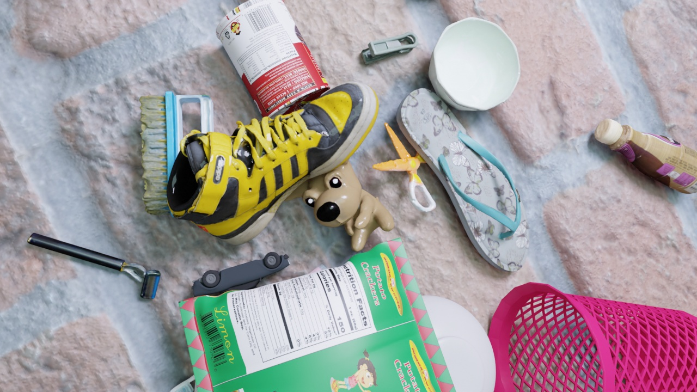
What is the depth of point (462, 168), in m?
0.600
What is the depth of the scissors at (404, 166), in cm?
61.9
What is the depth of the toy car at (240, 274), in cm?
56.7
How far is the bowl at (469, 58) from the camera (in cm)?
64.3
